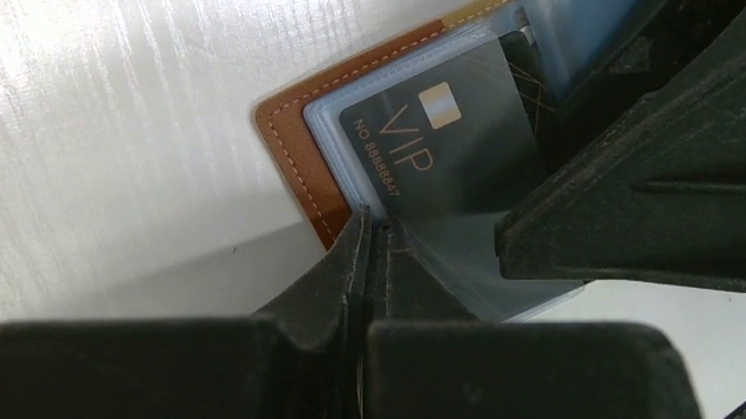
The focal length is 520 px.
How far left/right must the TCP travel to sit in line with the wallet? right by 1.3 cm
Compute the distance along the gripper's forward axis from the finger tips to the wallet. 2.0 cm
